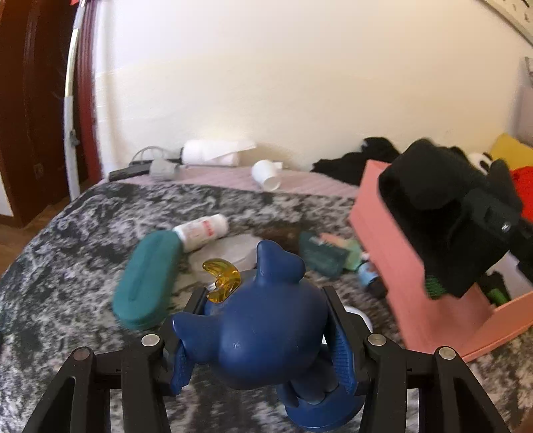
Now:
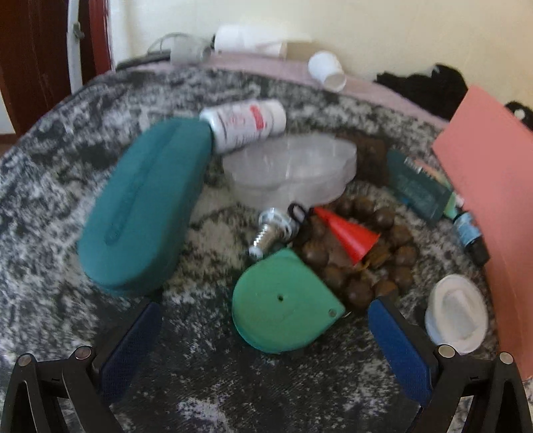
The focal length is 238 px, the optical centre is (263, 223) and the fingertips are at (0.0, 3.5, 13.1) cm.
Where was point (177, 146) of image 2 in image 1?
[162, 250]
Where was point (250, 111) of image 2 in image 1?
[203, 225]
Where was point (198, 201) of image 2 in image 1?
[175, 281]
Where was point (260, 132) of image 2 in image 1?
[210, 237]
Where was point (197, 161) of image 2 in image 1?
[173, 259]
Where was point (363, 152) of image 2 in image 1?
[279, 239]
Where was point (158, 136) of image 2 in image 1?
[150, 244]
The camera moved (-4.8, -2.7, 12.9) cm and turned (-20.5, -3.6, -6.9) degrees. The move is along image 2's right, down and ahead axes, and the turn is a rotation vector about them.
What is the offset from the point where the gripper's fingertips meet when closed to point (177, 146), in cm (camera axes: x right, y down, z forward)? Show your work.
Match in image 1: (162, 250)
Lens distortion: small
Without the rotation = (162, 250) rotated by (20.5, 3.6, 6.9) degrees = (179, 152)
Parallax in y = 152 - 146 = 6 px, too small to triangulate
Estimated depth ~ 15.4 cm
Right of the camera ~ -6.1 cm
Down from the camera ~ -5.4 cm
From the fingertips = (right, down, depth) - fingertips = (-6.1, -5.4, 15.4) - (0.0, 3.5, 13.1) = (-6.1, -8.9, 2.3) cm
Between the fingers? no
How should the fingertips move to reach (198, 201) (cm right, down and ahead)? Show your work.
Match in image 1: (175, 281)
Lens distortion: too large to triangulate
Estimated depth ~ 17.0 cm
Right of the camera ~ -4.8 cm
Down from the camera ~ -1.6 cm
From the fingertips = (right, down, depth) - fingertips = (-4.8, -1.6, 17.0) - (0.0, 3.5, 13.1) = (-4.8, -5.1, 3.9) cm
Between the fingers? no
